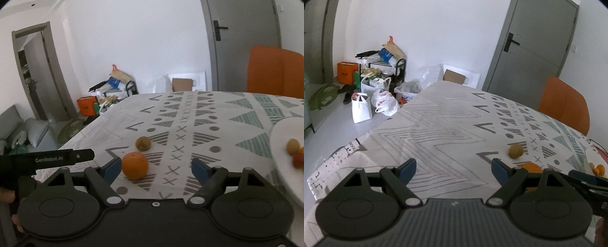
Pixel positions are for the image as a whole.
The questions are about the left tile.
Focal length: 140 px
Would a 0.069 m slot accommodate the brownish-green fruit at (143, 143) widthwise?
Yes
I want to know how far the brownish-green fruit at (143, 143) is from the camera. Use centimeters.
24.8
